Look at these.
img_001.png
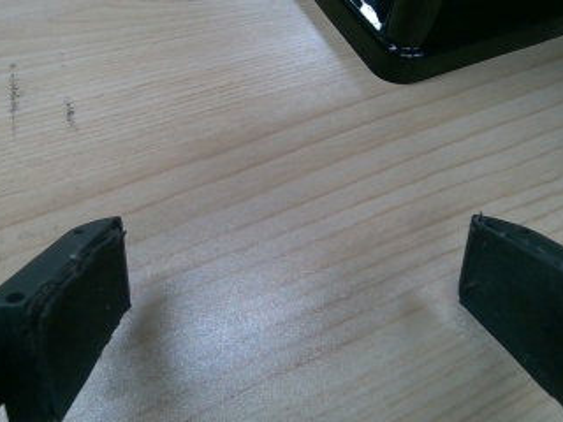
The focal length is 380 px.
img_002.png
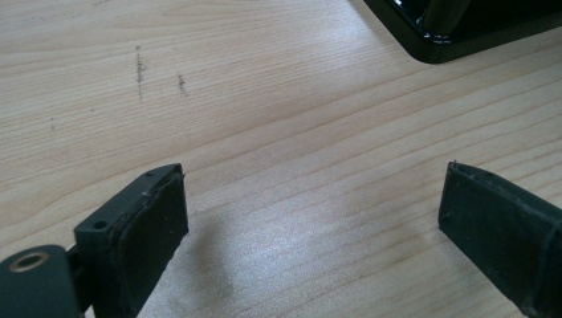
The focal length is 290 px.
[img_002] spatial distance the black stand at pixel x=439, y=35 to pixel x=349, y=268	11.8 centimetres.
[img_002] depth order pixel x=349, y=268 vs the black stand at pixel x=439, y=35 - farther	The black stand at pixel x=439, y=35.
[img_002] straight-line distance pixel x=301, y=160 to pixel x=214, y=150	3.9 centimetres.
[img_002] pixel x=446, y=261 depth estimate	10.0 centimetres.
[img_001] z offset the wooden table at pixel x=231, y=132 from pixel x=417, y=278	2.4 centimetres.
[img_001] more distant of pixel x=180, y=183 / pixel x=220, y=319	Pixel x=180, y=183.
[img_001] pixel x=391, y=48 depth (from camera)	14.6 centimetres.
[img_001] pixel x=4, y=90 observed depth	14.5 centimetres.
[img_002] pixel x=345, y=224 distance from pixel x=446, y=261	3.6 centimetres.
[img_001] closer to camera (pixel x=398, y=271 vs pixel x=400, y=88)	Pixel x=398, y=271.
